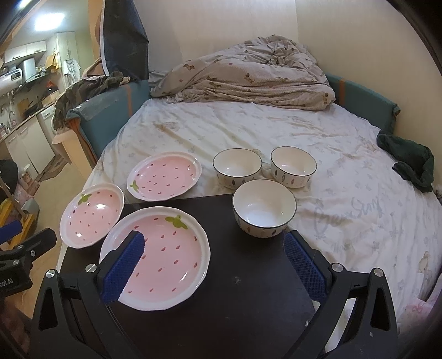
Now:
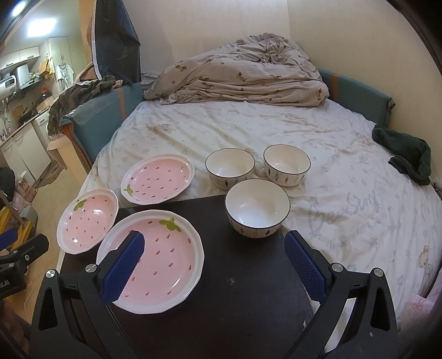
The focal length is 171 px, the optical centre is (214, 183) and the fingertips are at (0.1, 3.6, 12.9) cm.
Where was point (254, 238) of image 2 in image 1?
[261, 238]
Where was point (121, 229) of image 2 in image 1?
[127, 224]
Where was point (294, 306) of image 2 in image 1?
[299, 306]
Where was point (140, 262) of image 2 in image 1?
[144, 259]
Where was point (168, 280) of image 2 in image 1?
[173, 276]
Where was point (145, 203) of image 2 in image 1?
[151, 200]
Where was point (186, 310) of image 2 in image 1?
[192, 307]
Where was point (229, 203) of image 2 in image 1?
[236, 202]
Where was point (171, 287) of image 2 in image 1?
[176, 284]
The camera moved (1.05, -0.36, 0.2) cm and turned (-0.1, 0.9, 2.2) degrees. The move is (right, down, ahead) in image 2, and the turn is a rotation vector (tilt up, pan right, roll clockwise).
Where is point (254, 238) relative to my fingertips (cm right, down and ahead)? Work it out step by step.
In image 1: (261, 238)
Lens distortion: small
Corrected for the turn = (261, 238) rotated by (0.1, -0.9, -2.2) degrees = (260, 236)
Shift in x = 260 - 254 = 6 px, too small to triangulate
Depth by eye ≈ 29.3 cm
Right of the camera ≈ 7.4 cm
Down from the camera ≈ 10.0 cm
Offset = (right, down, depth) - fingertips = (7.4, 10.0, 29.3) - (0.1, 3.6, 12.9) = (7.3, 6.4, 16.4) cm
If I closed now, would that point be between the fingertips? no
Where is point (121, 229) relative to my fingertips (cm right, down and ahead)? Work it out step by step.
In image 1: (127, 224)
Lens distortion: too large to triangulate
Depth by eye ≈ 29.1 cm
Right of the camera ≈ -18.1 cm
Down from the camera ≈ 8.8 cm
Offset = (right, down, depth) - fingertips = (-18.1, 8.8, 29.1) - (0.1, 3.6, 12.9) = (-18.2, 5.2, 16.2) cm
If I closed now, would that point be between the fingertips? no
